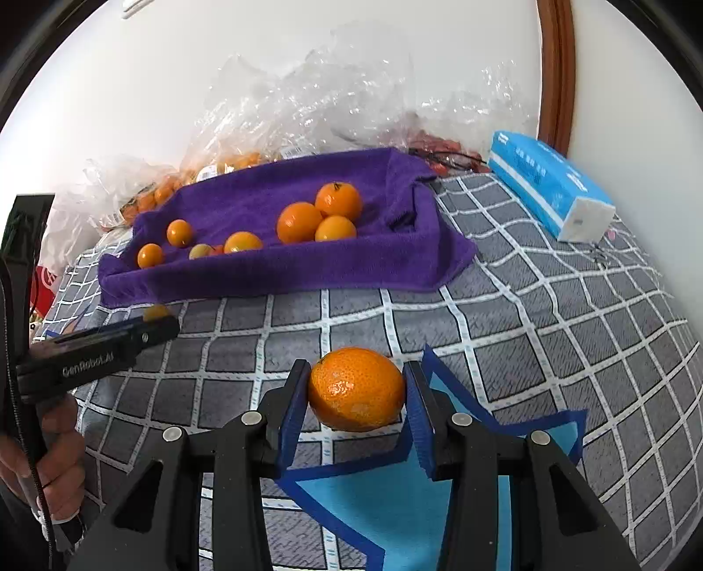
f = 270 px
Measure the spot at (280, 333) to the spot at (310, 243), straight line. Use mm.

64mm.

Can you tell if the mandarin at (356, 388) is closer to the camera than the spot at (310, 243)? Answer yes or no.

Yes.

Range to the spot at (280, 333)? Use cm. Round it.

18cm.

